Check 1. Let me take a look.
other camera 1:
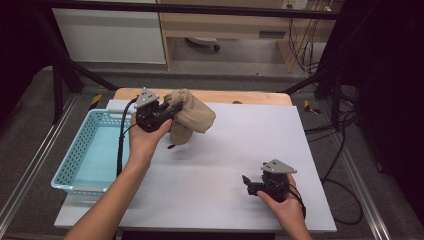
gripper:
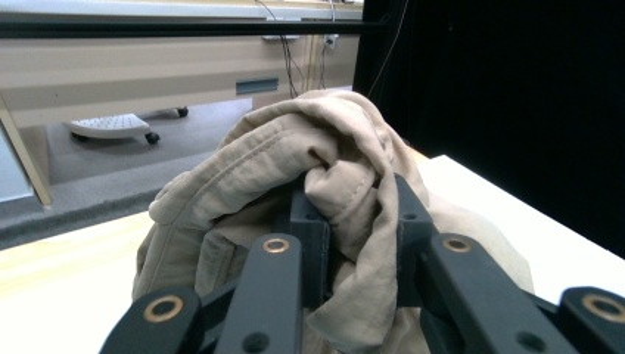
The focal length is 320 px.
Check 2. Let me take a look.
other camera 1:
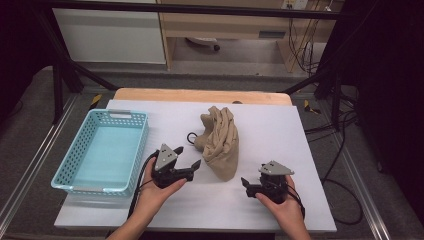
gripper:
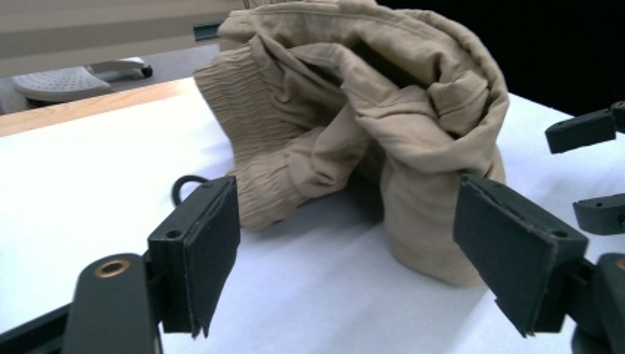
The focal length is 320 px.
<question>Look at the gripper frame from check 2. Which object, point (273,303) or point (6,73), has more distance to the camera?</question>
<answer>point (6,73)</answer>
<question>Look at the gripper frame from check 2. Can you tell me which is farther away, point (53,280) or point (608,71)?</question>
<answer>point (608,71)</answer>
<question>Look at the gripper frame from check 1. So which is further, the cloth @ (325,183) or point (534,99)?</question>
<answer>point (534,99)</answer>
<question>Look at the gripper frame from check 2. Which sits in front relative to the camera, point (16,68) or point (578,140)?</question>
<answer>point (578,140)</answer>
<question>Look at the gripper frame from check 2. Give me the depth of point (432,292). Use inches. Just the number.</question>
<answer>7.8</answer>
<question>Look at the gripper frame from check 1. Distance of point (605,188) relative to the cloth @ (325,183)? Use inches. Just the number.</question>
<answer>48.8</answer>
